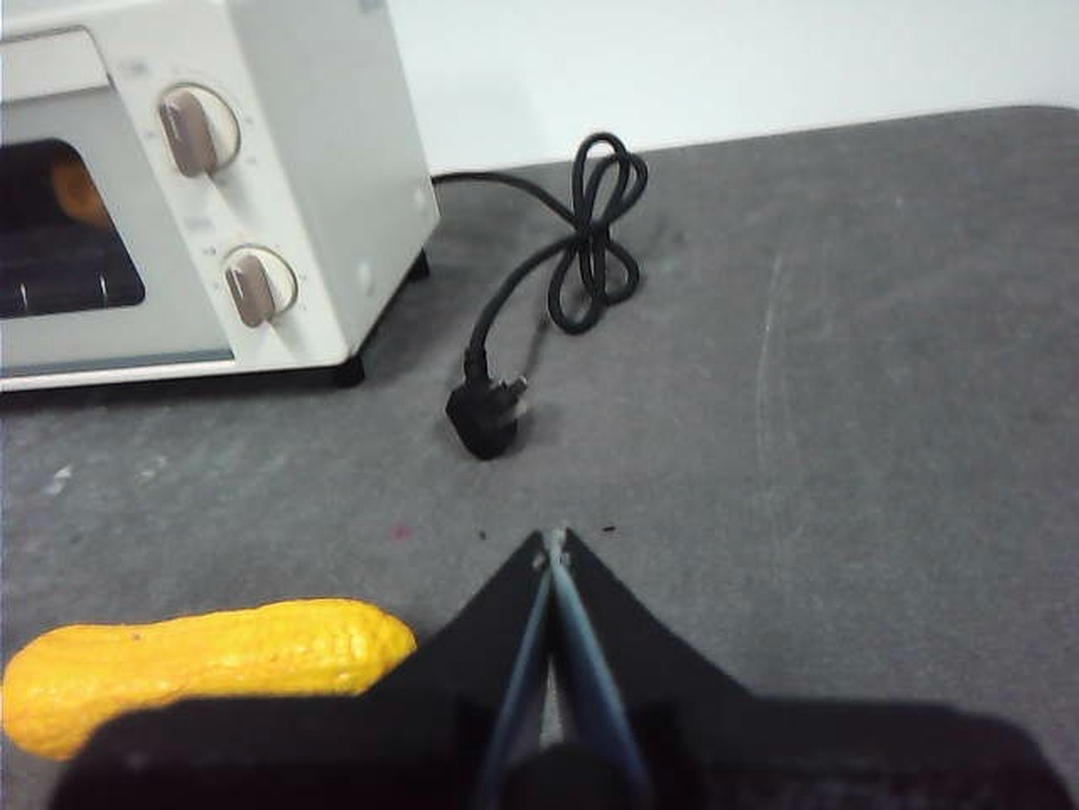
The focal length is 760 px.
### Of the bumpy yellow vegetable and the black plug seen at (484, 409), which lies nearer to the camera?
The bumpy yellow vegetable sits closer.

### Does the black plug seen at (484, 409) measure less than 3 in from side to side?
yes

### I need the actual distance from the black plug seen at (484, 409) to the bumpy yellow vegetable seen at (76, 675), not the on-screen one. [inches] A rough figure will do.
Roughly 7 in in a straight line.

